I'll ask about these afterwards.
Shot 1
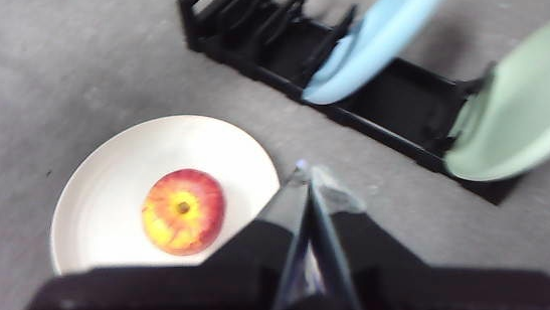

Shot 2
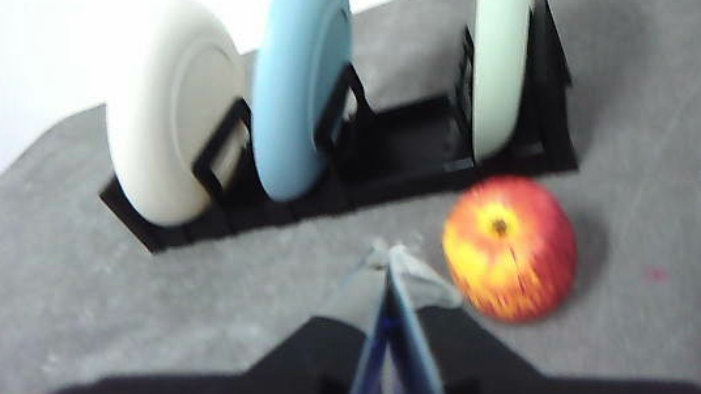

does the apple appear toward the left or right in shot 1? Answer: left
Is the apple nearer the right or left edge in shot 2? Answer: right
